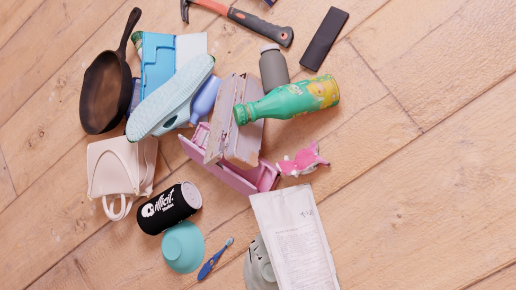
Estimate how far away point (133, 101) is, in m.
1.220
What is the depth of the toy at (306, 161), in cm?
99.8
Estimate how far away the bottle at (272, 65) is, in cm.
105.8
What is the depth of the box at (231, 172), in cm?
106.0
